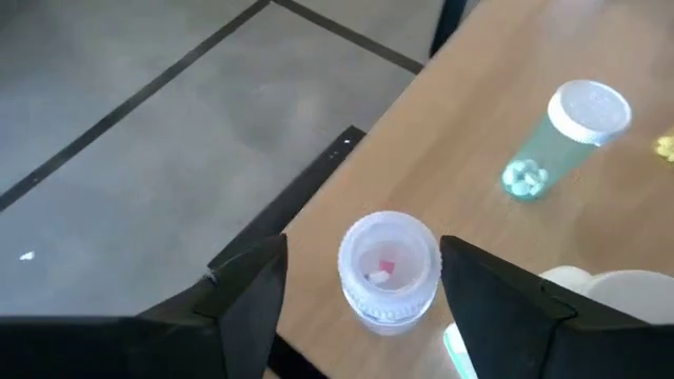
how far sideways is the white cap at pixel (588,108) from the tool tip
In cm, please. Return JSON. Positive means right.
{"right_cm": 8.3}
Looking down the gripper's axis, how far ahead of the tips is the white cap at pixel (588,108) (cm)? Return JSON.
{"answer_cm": 3.4}
